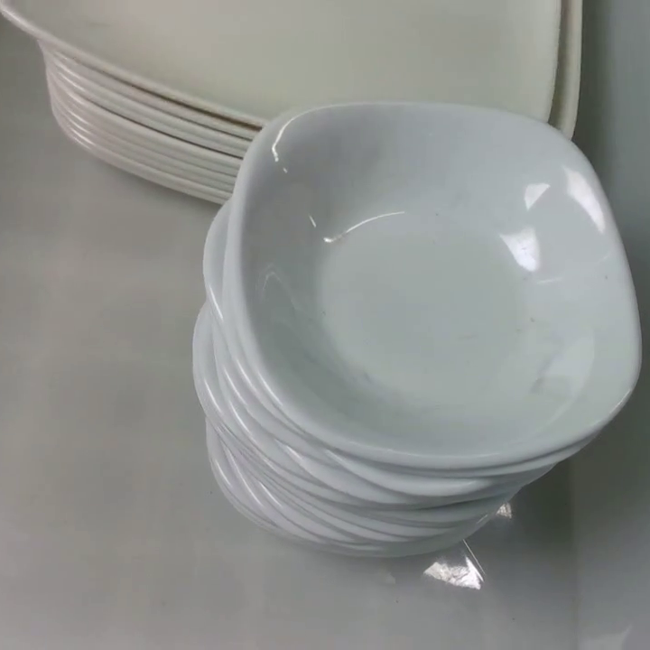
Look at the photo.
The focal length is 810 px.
### If I push the small white dish seen at (460, 366) from its right side, will it move toward the centre or away from the centre of the photo?
toward the centre

### Sorting the image centre and the small white dish seen at (460, 366) by x descending, which comes first, the object or the centre?
the object

